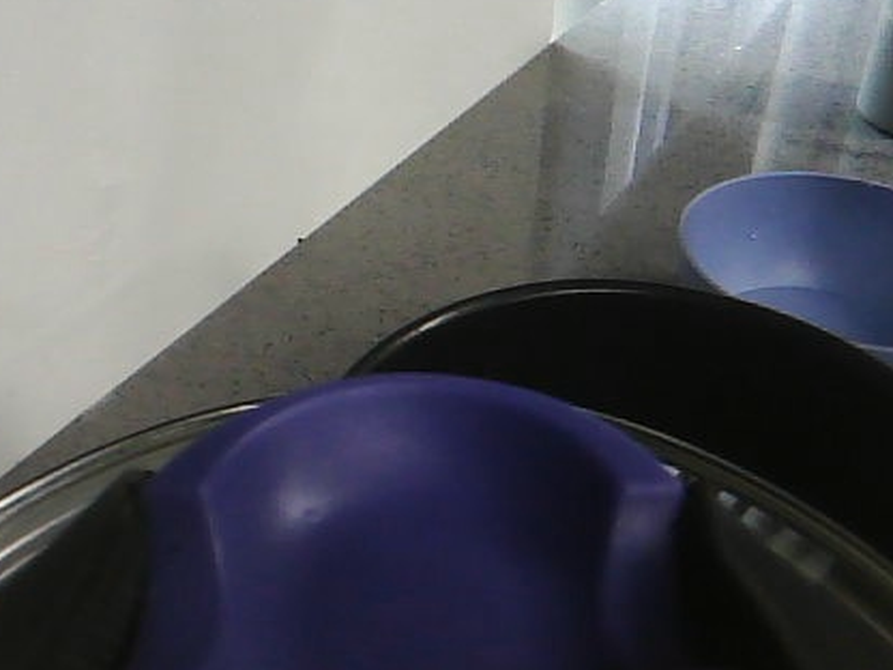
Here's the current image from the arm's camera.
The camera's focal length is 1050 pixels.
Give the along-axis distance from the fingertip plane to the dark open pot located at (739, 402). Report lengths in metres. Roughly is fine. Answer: 0.20 m more.
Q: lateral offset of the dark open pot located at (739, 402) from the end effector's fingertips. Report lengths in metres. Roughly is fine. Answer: Close to 0.10 m to the right.
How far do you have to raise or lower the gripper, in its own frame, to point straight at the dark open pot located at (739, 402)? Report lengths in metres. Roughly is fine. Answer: Move the gripper 0.09 m down.
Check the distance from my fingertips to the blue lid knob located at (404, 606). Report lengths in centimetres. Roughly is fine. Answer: Looks like 2 cm.
